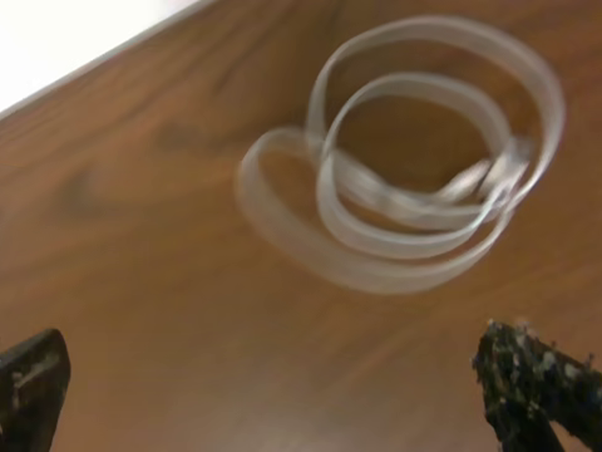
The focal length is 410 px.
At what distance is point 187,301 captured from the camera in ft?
0.762

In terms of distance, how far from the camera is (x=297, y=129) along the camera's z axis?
0.779 ft

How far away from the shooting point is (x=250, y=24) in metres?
0.249

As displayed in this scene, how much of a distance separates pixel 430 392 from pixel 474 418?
0.023 metres

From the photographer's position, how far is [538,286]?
0.698 feet

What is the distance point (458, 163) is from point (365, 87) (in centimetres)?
6.7

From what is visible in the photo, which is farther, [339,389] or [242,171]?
[242,171]

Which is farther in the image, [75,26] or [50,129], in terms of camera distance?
[50,129]

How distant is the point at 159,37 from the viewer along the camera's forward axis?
256 millimetres

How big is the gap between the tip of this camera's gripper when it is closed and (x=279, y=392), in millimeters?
138

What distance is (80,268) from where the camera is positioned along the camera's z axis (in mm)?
243

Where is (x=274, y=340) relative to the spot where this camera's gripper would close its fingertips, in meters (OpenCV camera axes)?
(-0.006, 0.029, 0.129)

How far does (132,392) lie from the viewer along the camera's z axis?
0.753ft

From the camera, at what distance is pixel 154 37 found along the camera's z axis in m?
0.256

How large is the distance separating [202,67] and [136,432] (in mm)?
222

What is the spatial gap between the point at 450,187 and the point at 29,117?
0.272 metres

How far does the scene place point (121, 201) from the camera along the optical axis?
24.5 cm

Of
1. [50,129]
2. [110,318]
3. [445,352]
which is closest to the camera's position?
[445,352]

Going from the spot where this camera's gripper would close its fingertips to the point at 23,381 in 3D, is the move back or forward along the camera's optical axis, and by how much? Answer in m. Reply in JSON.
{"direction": "back", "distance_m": 0.022}

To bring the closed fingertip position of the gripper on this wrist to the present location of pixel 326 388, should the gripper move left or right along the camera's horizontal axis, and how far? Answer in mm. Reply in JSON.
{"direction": "right", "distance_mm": 22}

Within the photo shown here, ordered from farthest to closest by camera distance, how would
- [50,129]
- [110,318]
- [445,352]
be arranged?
1. [50,129]
2. [110,318]
3. [445,352]

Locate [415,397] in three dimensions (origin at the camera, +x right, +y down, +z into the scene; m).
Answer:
(0.058, 0.087, 0.213)

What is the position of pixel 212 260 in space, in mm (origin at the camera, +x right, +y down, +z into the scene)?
(-52, 20, 234)

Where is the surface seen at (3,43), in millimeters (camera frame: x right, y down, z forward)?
(-165, -101, 209)

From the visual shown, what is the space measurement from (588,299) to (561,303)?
0.040 feet

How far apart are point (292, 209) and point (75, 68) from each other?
0.170m
